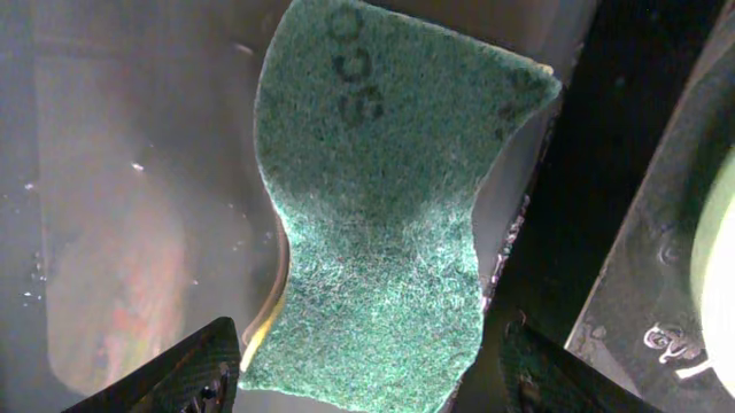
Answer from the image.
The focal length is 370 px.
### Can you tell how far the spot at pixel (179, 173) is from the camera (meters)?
0.117 meters

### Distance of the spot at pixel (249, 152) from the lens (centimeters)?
11.6 centimeters

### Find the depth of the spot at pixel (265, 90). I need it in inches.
4.1 inches

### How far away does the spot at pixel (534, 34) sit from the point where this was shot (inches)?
4.3 inches

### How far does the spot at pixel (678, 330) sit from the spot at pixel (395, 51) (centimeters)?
16.7 centimeters

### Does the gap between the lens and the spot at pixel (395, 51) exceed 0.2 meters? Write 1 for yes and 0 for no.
0

